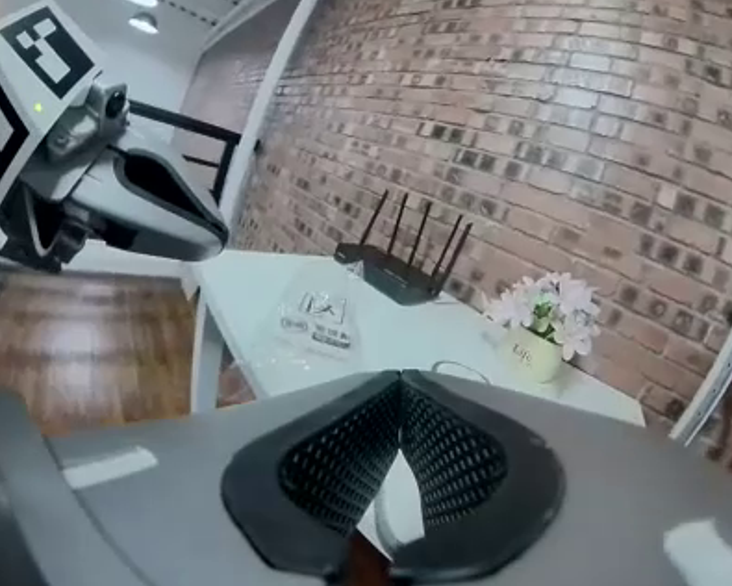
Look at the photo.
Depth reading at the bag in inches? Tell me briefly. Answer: Roughly 17.5 inches from the viewpoint.
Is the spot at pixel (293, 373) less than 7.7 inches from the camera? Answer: no
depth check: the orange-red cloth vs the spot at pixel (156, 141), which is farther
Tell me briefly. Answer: The camera can't see the orange-red cloth from here.
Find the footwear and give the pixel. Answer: I can't spot any footwear.
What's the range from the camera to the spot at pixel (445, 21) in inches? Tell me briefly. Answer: The depth is 26.9 inches.
